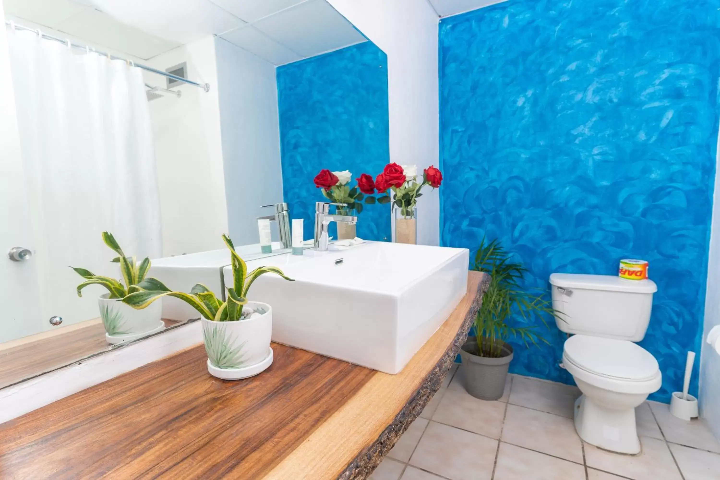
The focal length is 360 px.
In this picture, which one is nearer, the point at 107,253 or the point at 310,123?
the point at 107,253

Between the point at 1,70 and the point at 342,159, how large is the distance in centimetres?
96

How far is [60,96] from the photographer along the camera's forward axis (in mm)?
651

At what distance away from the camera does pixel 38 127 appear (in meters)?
0.63

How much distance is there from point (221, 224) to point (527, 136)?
185cm

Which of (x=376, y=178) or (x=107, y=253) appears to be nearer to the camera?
(x=107, y=253)

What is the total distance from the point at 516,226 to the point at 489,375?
2.93 ft

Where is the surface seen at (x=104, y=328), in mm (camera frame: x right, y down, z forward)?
(-515, 178, 719)

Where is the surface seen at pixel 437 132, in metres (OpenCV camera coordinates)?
(0.51, -0.70, 2.32)

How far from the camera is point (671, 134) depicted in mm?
1800

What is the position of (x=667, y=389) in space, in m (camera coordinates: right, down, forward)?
(1.68, 0.82, 1.96)

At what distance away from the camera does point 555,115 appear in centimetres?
201

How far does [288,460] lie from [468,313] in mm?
763

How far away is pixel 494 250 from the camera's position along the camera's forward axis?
86.3 inches

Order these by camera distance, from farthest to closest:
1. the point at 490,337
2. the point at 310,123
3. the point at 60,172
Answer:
the point at 490,337, the point at 310,123, the point at 60,172

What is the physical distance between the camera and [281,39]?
1119 millimetres

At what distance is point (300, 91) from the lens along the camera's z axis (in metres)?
1.20

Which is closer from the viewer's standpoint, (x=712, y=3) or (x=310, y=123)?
(x=310, y=123)

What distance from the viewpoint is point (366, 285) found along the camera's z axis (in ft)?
3.67

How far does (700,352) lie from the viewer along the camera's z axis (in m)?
1.88

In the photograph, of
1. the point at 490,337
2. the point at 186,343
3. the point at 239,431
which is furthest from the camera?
the point at 490,337

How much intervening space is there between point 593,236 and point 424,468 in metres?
1.51

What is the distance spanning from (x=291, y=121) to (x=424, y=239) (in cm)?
110
